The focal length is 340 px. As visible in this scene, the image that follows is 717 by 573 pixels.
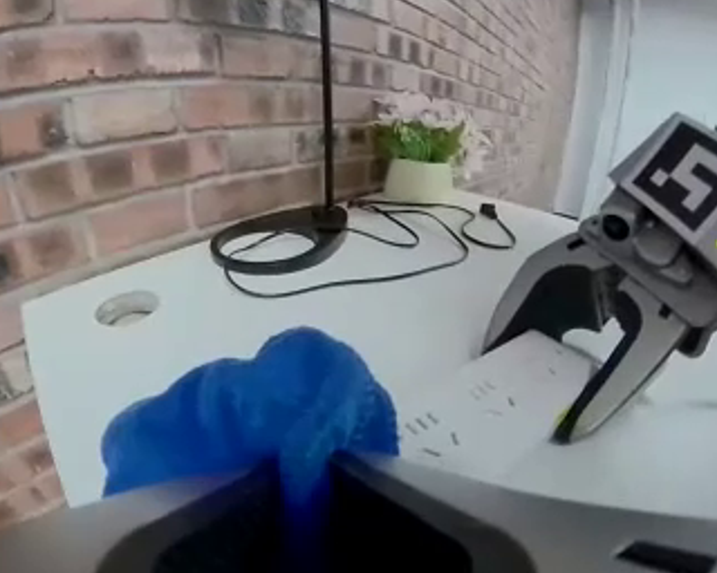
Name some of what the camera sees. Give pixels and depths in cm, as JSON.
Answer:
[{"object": "cloth", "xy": [243, 412], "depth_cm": 10.0}]

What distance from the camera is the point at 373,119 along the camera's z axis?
594 mm

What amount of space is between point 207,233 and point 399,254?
0.246 meters

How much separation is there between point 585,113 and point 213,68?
364.7cm

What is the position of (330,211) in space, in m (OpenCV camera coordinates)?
(-0.037, -0.105, 0.462)

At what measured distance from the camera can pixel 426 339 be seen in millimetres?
265

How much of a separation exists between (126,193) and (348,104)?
0.385 m

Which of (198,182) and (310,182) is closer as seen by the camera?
(198,182)

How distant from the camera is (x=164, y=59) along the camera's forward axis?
27.9 centimetres

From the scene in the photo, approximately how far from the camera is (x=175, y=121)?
31.7 cm

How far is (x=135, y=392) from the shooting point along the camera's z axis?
0.178m

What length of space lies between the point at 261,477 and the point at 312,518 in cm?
2.3

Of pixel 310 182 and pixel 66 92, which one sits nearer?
pixel 66 92

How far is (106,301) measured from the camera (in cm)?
26.0

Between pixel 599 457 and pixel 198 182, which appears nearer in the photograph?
pixel 599 457

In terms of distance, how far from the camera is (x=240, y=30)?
0.334 metres

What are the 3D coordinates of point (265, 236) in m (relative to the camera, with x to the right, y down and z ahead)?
(-0.116, -0.065, 0.413)

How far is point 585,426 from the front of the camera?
0.163m
